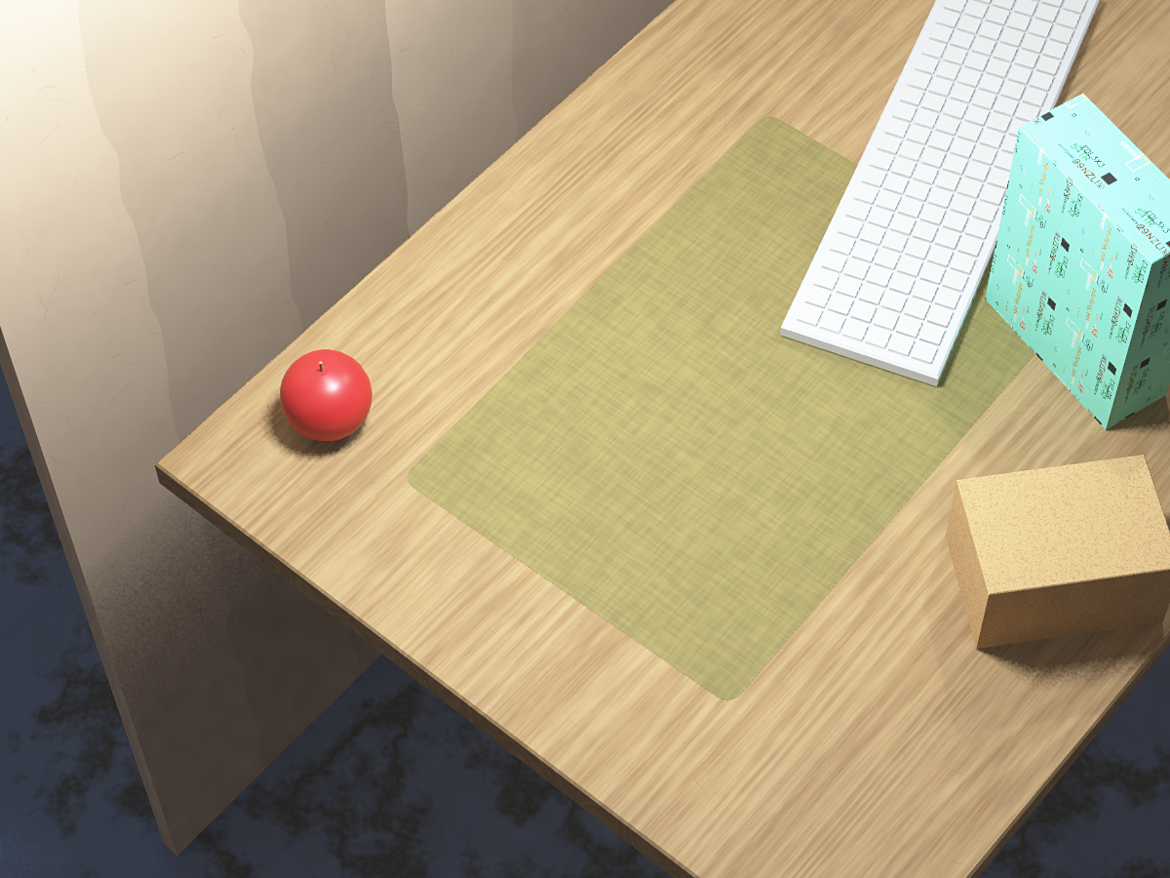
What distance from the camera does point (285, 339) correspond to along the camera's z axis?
2.334m

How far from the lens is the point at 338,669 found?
9.287ft

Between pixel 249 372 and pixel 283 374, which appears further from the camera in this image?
pixel 249 372

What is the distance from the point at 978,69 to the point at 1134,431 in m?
0.370

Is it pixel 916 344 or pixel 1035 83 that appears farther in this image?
pixel 1035 83

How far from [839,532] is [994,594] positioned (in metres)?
0.160

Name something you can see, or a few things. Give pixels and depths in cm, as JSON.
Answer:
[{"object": "keyboard", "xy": [935, 183], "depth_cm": 210.4}]

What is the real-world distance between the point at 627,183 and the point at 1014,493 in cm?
45.7

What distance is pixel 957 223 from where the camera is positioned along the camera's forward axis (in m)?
2.077

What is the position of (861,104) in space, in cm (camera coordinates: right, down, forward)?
(23.3, -28.2, 217.2)

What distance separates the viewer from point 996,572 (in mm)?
1822

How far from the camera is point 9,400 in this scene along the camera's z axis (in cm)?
310.1

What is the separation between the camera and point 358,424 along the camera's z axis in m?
1.962

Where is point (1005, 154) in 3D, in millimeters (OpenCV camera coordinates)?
(346, -234, 2117)

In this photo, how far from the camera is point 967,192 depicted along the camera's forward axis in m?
2.095

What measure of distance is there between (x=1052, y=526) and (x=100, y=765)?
134.3cm

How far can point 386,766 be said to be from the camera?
282.1cm
